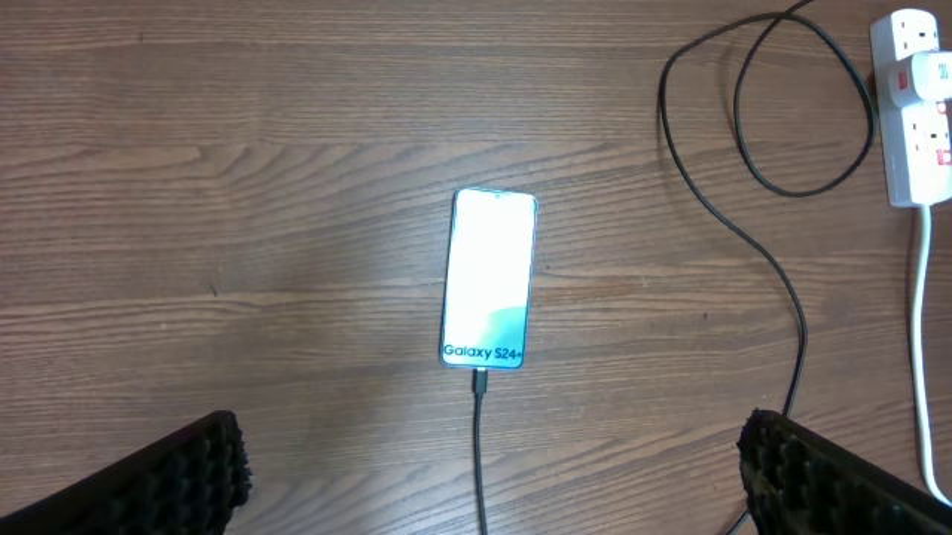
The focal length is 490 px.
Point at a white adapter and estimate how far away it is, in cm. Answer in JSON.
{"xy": [911, 64], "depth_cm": 48.1}
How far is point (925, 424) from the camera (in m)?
0.521
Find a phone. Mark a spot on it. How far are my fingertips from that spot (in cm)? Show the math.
Where the fingertips would meet: pixel (472, 439), depth ≈ 9.5 cm
Phone: pixel (494, 214), depth ≈ 43.6 cm
Forward = object depth - fingertip depth = 43.6 - 9.5 = 34.1 cm
Right of the fingertips ≈ 1.6 cm
Down from the fingertips ≈ -8.2 cm
Straight-line distance = √(forward² + right² + down²) = √(34.1² + 1.6² + (-8.2)²) = 35.1 cm
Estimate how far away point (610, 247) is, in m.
0.464
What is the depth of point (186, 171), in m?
0.398
